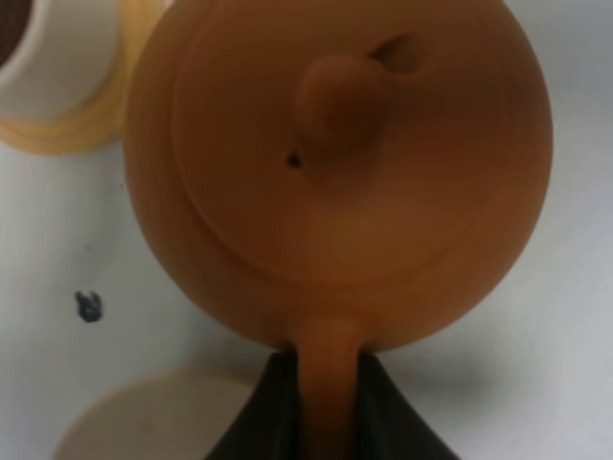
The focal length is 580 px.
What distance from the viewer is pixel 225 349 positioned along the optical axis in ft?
0.598

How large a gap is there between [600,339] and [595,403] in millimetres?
17

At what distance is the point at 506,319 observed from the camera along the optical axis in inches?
6.32

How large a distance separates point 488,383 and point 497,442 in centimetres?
1.6

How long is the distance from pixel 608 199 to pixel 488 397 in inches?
2.44

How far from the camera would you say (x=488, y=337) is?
16.2 cm

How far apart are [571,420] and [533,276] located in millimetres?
39

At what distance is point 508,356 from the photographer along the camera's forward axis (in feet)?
0.528

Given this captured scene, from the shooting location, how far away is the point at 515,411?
0.161m

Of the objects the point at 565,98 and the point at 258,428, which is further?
the point at 565,98

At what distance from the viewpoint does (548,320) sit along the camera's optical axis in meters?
0.157

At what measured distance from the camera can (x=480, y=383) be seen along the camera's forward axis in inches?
6.43

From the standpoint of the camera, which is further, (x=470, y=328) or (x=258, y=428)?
(x=470, y=328)

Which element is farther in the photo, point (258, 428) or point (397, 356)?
point (397, 356)

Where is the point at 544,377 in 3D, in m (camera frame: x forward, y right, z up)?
(0.158, 0.065, -0.041)

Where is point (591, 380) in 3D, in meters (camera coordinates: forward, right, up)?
(0.155, 0.076, -0.041)

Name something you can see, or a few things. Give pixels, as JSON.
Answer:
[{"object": "knob", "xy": [340, 101]}]

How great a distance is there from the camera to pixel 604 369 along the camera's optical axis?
0.505ft
